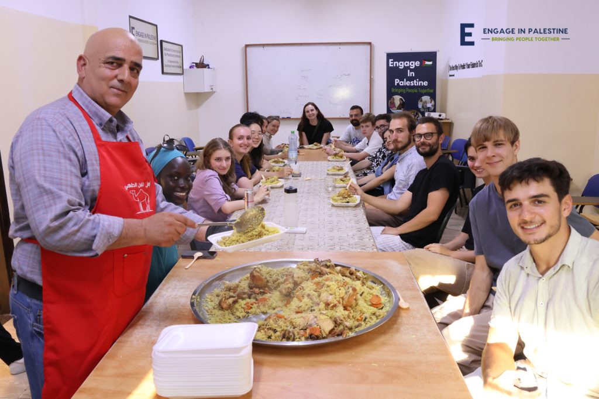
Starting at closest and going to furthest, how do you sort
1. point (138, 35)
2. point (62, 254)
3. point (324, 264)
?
1. point (62, 254)
2. point (324, 264)
3. point (138, 35)

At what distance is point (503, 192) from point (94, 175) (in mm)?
1423

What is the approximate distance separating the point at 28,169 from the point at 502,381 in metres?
1.57

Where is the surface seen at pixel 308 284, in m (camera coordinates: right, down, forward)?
(0.03, 0.30, 1.72)

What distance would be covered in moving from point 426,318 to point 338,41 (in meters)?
8.37

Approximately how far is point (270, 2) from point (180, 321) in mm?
8629

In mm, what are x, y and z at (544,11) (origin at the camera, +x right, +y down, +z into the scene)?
(2589, -1983, 5211)

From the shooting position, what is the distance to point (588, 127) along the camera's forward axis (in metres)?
5.32

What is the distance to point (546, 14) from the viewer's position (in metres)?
5.21

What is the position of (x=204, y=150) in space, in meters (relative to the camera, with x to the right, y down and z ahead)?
(-0.71, -0.37, 3.67)

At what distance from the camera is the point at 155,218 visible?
59.8 inches

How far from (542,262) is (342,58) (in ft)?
26.4

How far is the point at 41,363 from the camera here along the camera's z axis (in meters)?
1.58

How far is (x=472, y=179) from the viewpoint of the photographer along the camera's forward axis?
652 centimetres

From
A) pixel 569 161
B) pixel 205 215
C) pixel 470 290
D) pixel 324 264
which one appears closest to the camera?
pixel 324 264

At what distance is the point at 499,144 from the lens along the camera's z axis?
261 cm

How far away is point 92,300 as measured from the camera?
4.98 ft

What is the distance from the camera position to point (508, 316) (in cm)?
176

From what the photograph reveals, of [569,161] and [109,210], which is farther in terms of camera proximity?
[569,161]

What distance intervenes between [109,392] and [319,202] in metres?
2.51

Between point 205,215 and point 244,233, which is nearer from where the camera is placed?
point 244,233

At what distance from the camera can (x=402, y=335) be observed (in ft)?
4.83

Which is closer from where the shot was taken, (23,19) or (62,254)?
(62,254)
